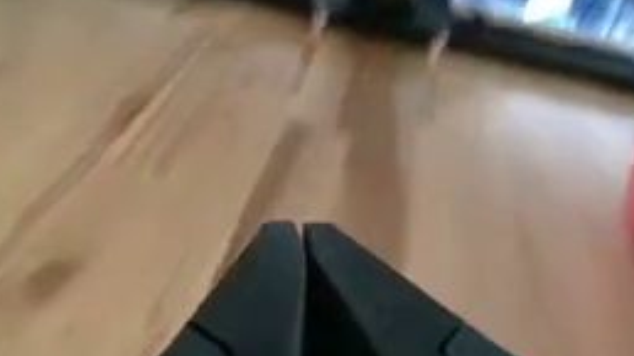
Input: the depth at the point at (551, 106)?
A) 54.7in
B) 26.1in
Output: B
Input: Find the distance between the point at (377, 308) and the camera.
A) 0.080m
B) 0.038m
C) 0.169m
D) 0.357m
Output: A
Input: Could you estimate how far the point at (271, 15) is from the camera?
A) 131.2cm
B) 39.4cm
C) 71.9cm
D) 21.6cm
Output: C
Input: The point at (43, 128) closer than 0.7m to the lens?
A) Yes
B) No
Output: A
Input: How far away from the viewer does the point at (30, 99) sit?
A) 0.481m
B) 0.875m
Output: A
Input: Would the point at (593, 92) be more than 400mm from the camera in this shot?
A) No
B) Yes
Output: B
